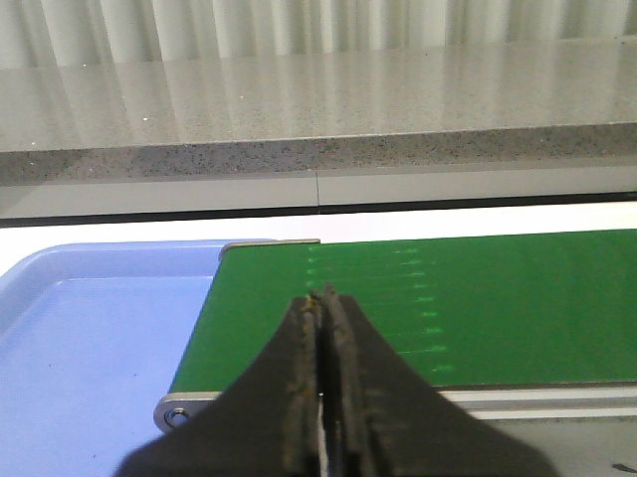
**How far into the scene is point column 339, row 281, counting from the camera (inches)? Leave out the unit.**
13.1

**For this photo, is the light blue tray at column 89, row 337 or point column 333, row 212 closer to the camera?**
light blue tray at column 89, row 337

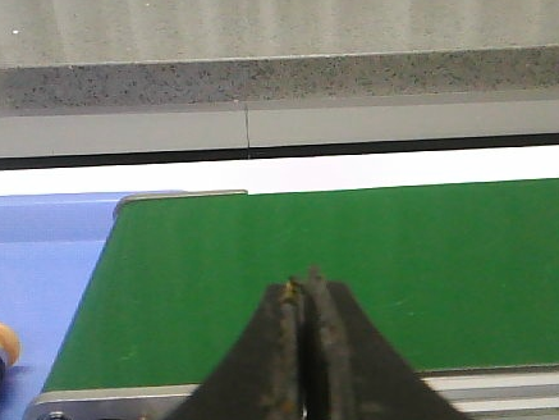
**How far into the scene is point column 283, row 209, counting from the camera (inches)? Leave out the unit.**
14.2

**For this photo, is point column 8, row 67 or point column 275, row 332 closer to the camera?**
point column 275, row 332

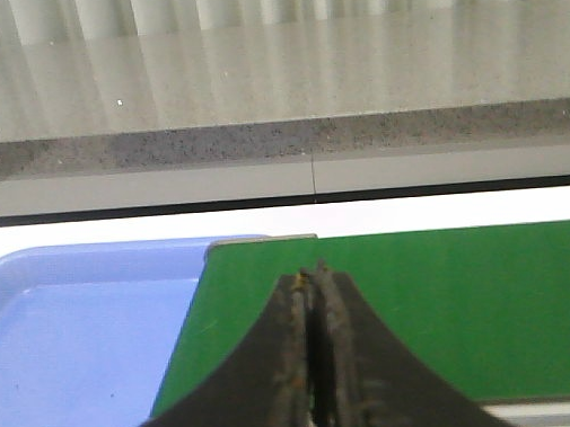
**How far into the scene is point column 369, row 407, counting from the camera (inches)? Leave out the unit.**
2.7

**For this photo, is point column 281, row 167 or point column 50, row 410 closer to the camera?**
point column 50, row 410

